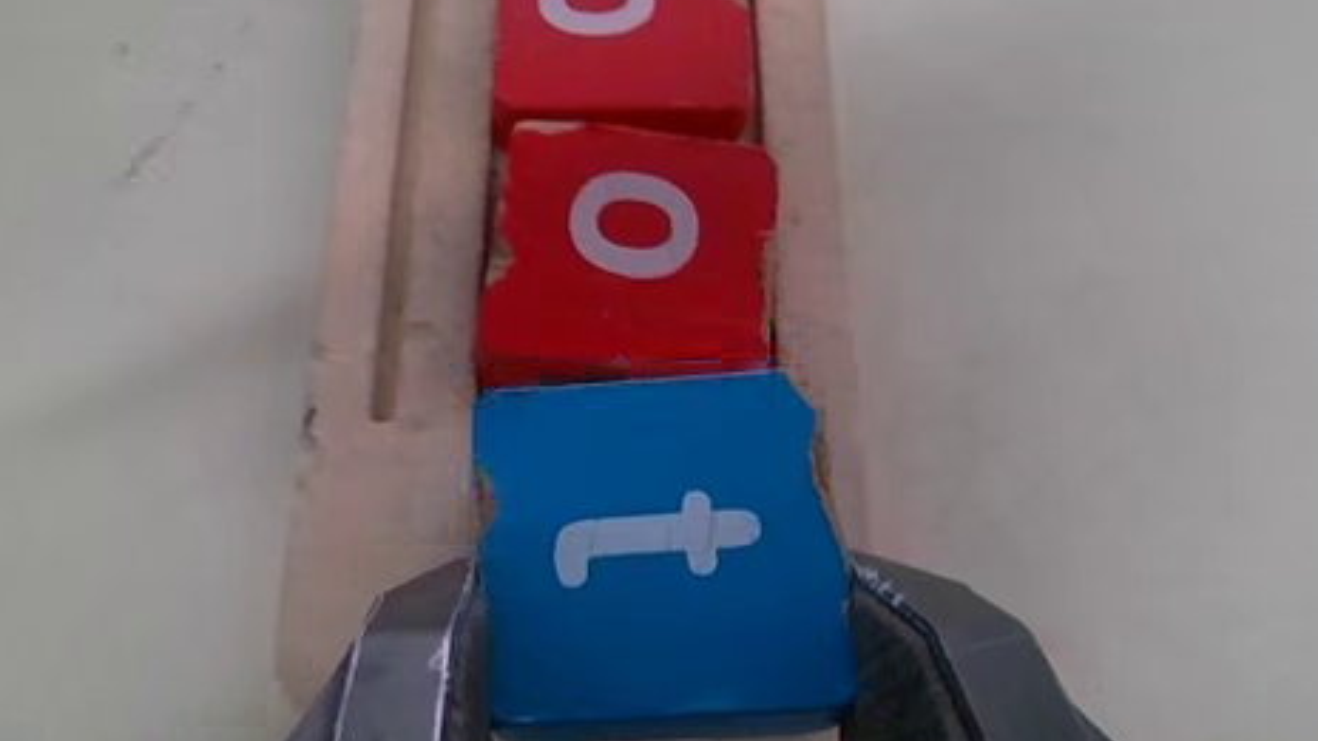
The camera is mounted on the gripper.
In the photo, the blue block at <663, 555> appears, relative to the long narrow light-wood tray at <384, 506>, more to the right.
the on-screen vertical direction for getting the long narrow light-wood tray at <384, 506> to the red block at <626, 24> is up
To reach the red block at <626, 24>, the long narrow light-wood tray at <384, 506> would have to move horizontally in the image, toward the right.
